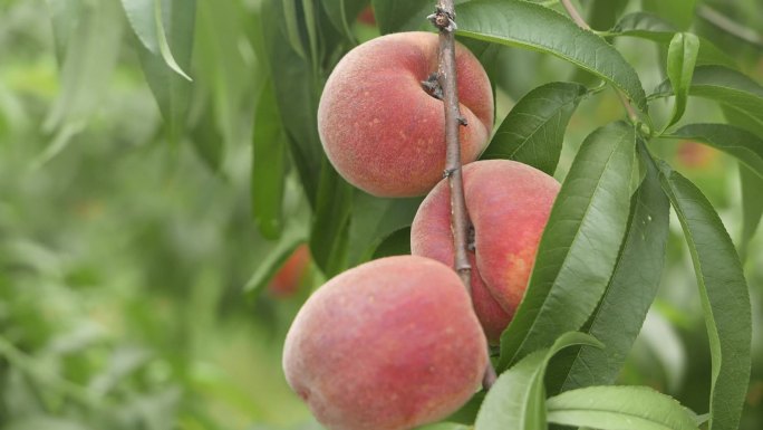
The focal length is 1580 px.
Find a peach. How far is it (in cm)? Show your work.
Position in the image: (495, 233)
Endpoints: (489, 338), (498, 160)
Span in the image = √((498 − 489)² + (338 − 160)²) = 178 px
Actual span ≈ 6.9 cm
Depth = focal length × actual span ÷ span in the image = 1580 × 6.9 ÷ 178 = 61.2 cm
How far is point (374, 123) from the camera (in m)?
0.65
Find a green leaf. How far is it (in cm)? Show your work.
Position in the image: (623, 292)
Endpoints: (585, 385), (656, 166)
Span in the image = √((656 − 585)² + (385 − 166)²) = 230 px
Actual span ≈ 9.1 cm
Depth = focal length × actual span ÷ span in the image = 1580 × 9.1 ÷ 230 = 62.5 cm
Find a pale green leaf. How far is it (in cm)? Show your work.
Position in the image: (537, 126)
Endpoints: (506, 159), (577, 84)
Span in the image = √((577 − 506)² + (159 − 84)²) = 103 px
Actual span ≈ 4.3 cm
Depth = focal length × actual span ÷ span in the image = 1580 × 4.3 ÷ 103 = 66.0 cm
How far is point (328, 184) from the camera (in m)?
0.76
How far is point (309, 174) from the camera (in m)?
0.78
